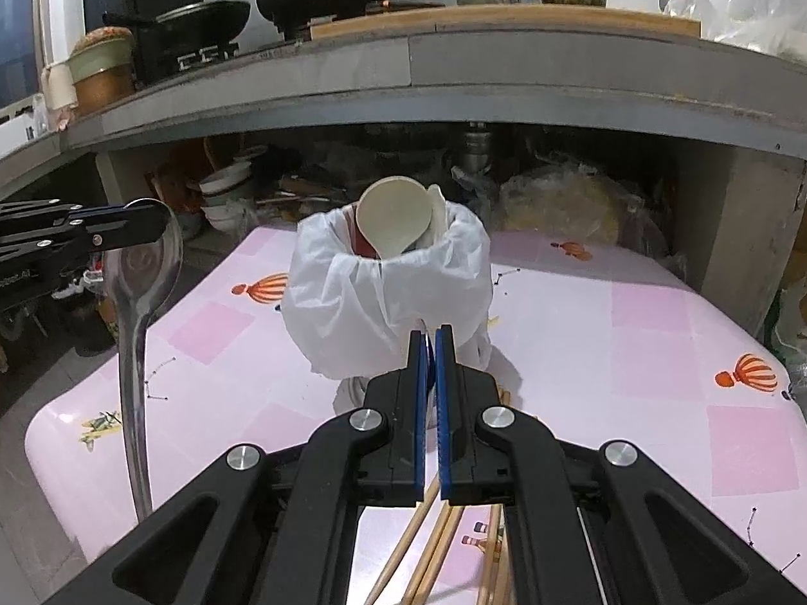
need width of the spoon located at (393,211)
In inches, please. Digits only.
2.3
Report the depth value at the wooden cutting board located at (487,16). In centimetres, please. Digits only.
35.8
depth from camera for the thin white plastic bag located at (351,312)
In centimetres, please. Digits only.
23.4
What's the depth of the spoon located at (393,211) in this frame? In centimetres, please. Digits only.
30.1
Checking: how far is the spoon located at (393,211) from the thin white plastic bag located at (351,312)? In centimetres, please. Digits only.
9.7
